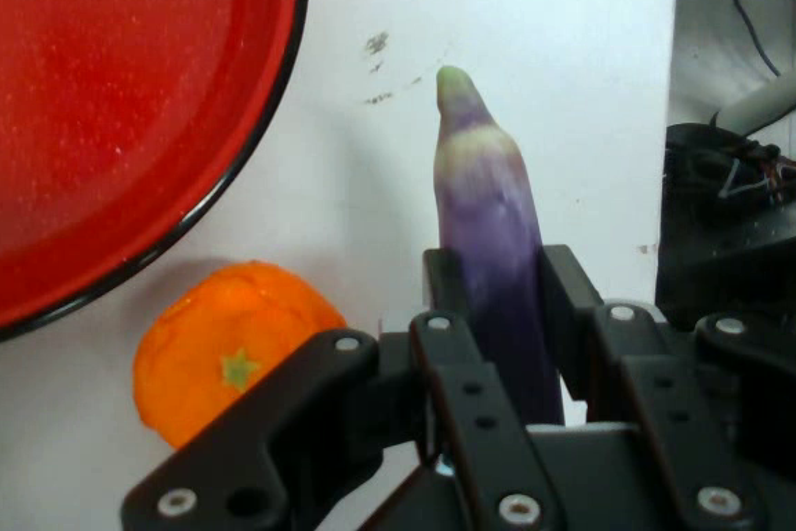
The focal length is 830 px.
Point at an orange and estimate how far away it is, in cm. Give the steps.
Pixel: (233, 345)
Endpoints: (136, 404), (304, 281)
Apparent size = √((304 - 136)² + (404 - 281)²) = 208 px
Physical size ≈ 5.3 cm
Depth = focal length · physical size / apparent size = 830 · 5.3 / 208 = 21.1 cm
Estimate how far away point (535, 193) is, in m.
0.297
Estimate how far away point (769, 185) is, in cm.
68.6
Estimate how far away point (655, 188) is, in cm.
30.6
